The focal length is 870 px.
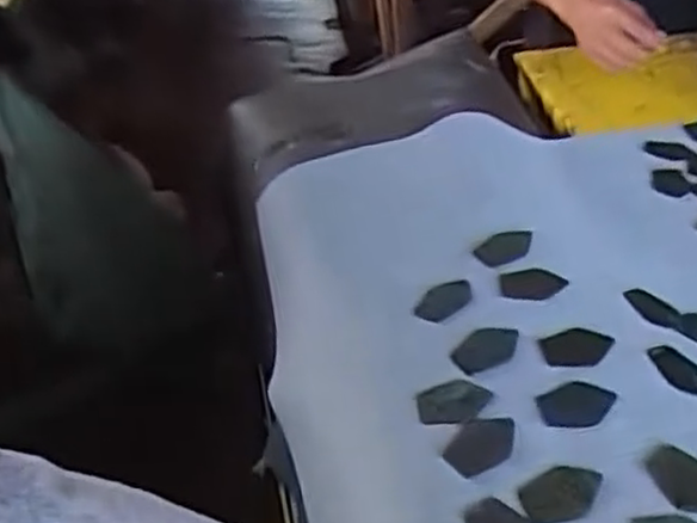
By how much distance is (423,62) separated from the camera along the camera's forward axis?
1183 millimetres

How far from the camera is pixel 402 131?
0.97 metres

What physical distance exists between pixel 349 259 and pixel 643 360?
0.960ft

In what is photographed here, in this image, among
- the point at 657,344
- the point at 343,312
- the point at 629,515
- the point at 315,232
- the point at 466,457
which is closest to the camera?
the point at 629,515

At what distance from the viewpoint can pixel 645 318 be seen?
69.4 centimetres

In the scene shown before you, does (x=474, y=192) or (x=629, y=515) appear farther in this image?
(x=474, y=192)

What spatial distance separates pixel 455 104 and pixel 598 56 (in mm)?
240

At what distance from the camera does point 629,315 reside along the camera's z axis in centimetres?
68.8

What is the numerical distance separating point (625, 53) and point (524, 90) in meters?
0.15

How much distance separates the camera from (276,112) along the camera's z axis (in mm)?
1192

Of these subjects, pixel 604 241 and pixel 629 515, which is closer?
pixel 629 515

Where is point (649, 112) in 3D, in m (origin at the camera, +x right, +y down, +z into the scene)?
(0.364, -0.179, 1.038)

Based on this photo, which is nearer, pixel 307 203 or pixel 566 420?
pixel 566 420

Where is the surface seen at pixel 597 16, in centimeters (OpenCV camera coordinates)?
(31.1, -30.5, 108.3)

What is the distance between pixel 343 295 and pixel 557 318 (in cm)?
20.0

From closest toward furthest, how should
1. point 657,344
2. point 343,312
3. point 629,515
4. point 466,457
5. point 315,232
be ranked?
point 629,515, point 466,457, point 657,344, point 343,312, point 315,232

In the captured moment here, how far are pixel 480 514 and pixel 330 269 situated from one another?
31.8 cm

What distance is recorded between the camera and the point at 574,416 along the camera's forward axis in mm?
600

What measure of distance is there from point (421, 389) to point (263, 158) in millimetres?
507

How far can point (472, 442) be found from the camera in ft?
1.97

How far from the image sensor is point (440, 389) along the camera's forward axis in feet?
2.10

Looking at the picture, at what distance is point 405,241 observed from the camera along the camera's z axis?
0.80 m

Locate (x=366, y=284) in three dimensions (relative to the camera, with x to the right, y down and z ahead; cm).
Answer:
(1.7, 2.1, 77.3)
